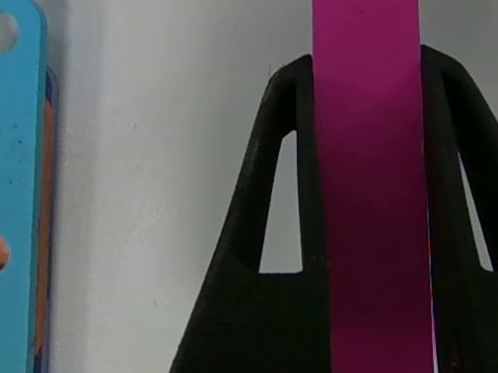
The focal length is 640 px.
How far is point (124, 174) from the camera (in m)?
0.154
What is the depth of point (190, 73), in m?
0.153
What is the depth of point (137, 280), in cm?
15.3
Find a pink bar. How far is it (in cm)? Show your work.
Location: (365, 37)
Edge pixels: (314, 83), (422, 78)
Span in pixels = √((422 - 314)² + (83 - 78)²) = 108 px
True span ≈ 2.1 cm
Distance = focal length · true span / span in pixels = 640 · 2.1 / 108 = 12.4 cm
